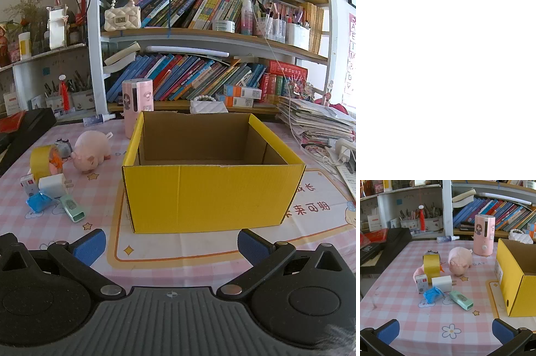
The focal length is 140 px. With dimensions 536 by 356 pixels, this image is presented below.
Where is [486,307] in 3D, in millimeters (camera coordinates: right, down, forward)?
(96, 98, 340)

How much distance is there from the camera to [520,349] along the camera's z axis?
0.216 ft

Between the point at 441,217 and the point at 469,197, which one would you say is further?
the point at 441,217

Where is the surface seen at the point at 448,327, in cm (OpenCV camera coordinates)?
(0.1, 12.8, 29.1)

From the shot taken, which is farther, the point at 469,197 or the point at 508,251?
the point at 469,197

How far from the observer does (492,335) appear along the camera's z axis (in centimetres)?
26.7

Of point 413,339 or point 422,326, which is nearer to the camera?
point 413,339

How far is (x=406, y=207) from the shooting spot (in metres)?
0.985

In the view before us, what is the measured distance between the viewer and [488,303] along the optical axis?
0.353 m

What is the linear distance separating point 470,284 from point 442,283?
98 mm

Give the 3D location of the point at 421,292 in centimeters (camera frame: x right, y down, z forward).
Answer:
(-7.5, 6.9, 39.1)

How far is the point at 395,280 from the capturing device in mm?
457

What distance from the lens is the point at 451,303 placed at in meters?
0.358

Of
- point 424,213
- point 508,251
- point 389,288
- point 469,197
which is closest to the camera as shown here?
point 508,251

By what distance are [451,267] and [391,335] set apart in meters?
0.348

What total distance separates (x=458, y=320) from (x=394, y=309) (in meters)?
0.166

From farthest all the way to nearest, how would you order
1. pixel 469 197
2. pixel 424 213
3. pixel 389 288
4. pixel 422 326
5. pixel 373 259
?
1. pixel 424 213
2. pixel 469 197
3. pixel 373 259
4. pixel 389 288
5. pixel 422 326

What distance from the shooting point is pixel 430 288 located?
39.4 cm

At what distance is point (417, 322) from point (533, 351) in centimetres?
28.4

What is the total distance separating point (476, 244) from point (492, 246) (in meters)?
0.069

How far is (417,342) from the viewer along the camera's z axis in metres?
0.262

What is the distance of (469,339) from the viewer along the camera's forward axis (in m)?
0.262

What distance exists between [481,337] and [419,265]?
36.3 cm
